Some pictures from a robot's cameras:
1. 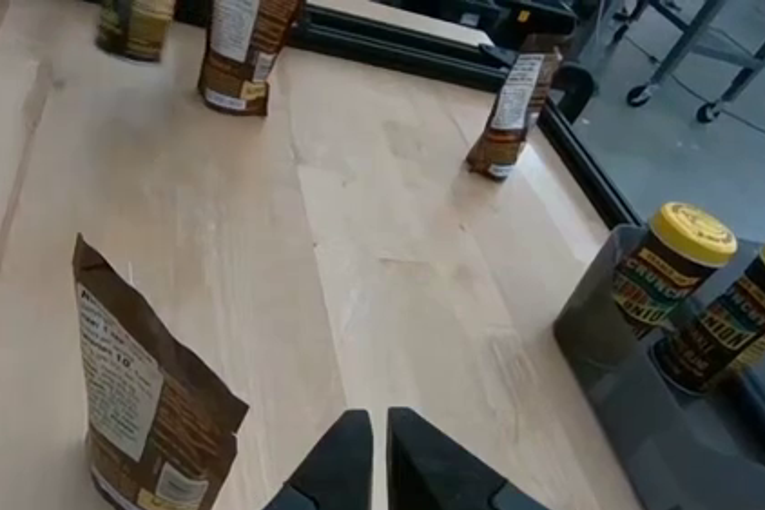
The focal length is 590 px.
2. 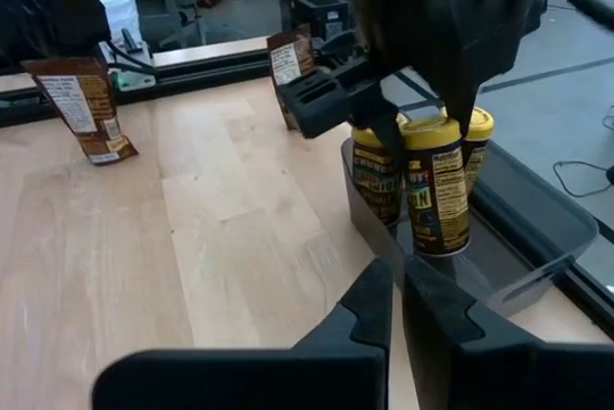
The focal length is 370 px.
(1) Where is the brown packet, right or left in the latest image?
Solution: Left
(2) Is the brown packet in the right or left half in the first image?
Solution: Left
